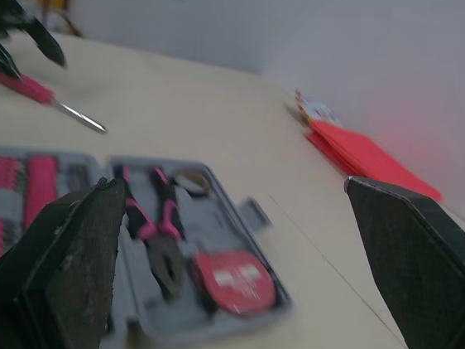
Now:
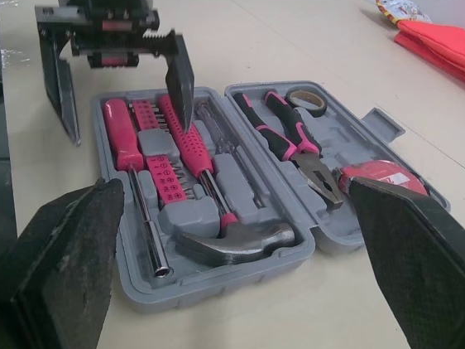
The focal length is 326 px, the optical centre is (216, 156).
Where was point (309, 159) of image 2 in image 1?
[163, 242]
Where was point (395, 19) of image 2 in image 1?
[309, 119]
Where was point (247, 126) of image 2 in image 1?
hidden
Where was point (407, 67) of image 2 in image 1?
[309, 163]
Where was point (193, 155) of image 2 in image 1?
hidden
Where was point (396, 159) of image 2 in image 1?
[257, 250]
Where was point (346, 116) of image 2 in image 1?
[224, 202]
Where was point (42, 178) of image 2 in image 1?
out of view
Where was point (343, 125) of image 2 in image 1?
[219, 211]
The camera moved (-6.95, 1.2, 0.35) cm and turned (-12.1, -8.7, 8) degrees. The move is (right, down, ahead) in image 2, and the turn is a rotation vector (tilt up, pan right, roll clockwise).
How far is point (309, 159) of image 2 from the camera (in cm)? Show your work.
Match in image 1: (163, 242)
Lens distortion: small
Without the rotation = (163, 242) rotated by (12.1, 8.7, -8) degrees = (221, 174)
Parallax in x = 221 − 309 = -88 px
Pixels from centre = 221 − 216 = 5 px
Depth = (focal length × move right − pixels from centre × move ahead) / parallax = (326 × (-6.95) − 5 × 0.35) / (-88) = (-2265.7 − 1.75) / (-88) = -2267.45 / (-88) = 25.8 cm
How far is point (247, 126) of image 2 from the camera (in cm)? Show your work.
Match in image 1: hidden, so can't triangulate
Depth ≈ 27.9 cm
